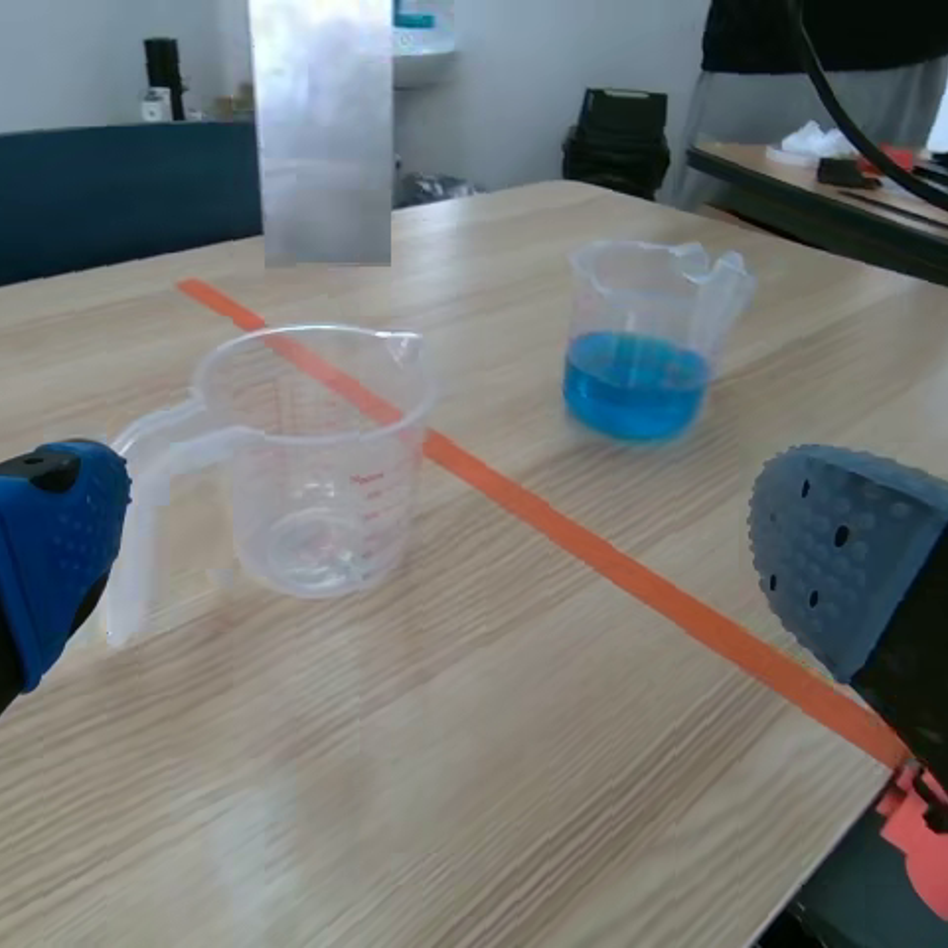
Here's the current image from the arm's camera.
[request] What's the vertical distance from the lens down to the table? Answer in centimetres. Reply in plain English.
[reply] The camera is at 22.2 centimetres.
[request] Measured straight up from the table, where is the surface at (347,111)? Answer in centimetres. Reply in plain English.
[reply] Its height is 18.0 centimetres.
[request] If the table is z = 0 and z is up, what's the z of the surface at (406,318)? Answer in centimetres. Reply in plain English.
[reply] It's 0.0 centimetres up.
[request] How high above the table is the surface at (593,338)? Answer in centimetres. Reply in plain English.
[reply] Its height is 5.8 centimetres.
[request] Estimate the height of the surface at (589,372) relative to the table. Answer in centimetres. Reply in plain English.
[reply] Its height is 3.8 centimetres.
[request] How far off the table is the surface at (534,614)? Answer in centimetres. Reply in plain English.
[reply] It's 0.0 centimetres up.
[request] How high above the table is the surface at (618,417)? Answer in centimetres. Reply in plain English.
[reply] Its height is 1.7 centimetres.
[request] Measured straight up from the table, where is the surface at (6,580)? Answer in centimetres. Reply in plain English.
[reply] It's 16.3 centimetres up.
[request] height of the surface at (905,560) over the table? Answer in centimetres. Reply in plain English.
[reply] Its height is 17.2 centimetres.
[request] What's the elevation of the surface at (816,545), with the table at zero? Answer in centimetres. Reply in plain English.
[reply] It's 16.5 centimetres up.
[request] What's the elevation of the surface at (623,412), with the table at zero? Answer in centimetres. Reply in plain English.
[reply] Its height is 2.1 centimetres.
